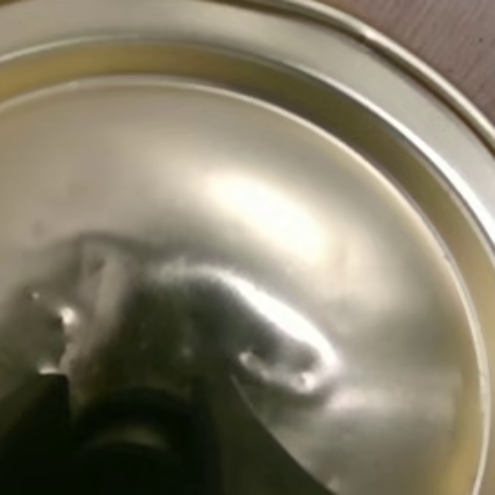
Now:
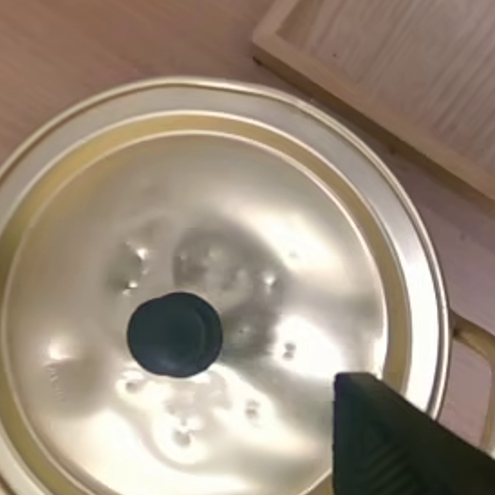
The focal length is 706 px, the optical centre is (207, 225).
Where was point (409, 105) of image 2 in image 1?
[459, 70]
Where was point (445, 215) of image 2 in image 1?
hidden
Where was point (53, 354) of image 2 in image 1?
out of view
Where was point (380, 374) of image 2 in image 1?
out of view
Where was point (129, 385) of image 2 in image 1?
out of view
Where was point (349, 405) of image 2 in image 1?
on the gripper
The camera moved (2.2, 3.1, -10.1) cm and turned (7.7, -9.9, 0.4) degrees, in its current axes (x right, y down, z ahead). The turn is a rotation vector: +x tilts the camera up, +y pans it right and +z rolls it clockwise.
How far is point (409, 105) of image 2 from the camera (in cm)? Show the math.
Same point in image 1: (459, 70)
Lens distortion: small
With the camera's turn undone = (459, 70) rotated by (-7.7, 9.9, -0.4) degrees = (599, 157)
Shift in x = 599 - 409 = 190 px
Pixels from centre = 599 - 207 = 392 px
Depth = (focal length · move right - pixels from centre · move ahead) / shift = (706 · 2.2 - 392 · (-10.1)) / 190 = (1553.2 - (-3959.2)) / 190 = 5512.4 / 190 = 29.0 cm
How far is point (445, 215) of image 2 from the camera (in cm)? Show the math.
Same point in image 1: hidden, so can't triangulate
Depth ≈ 29.3 cm
